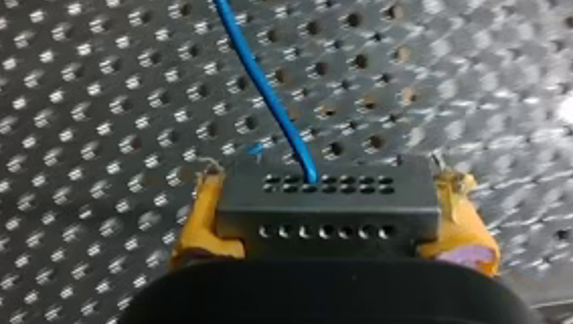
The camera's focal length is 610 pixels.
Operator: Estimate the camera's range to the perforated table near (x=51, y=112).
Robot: Around 31.9 cm.
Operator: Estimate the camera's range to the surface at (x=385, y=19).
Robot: Around 29.9 cm.
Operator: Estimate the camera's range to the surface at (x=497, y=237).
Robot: Around 30.2 cm.
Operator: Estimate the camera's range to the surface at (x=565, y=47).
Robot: Around 28.7 cm.
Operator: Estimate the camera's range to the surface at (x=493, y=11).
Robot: Around 29.0 cm.
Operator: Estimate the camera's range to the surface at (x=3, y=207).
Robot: Around 32.9 cm.
